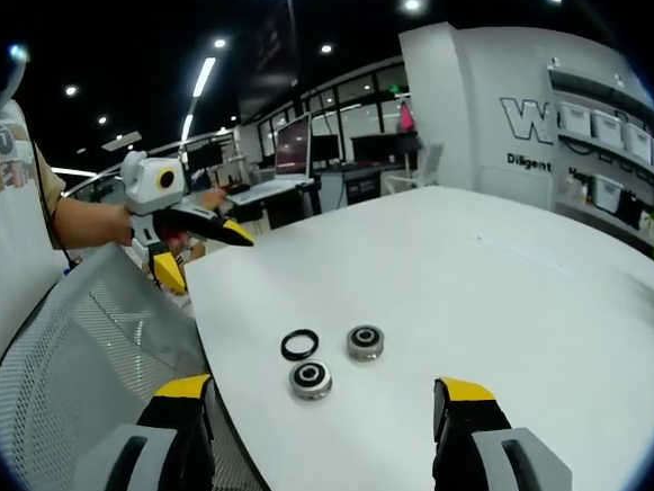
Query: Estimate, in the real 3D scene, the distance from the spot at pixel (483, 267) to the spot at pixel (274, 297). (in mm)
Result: 383
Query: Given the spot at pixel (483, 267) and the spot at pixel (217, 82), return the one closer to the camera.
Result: spot at pixel (483, 267)
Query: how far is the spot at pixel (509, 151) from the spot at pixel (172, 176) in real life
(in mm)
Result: 2508
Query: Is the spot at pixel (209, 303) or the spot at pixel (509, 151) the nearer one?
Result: spot at pixel (209, 303)
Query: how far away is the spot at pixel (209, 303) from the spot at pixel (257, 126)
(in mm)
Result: 4832
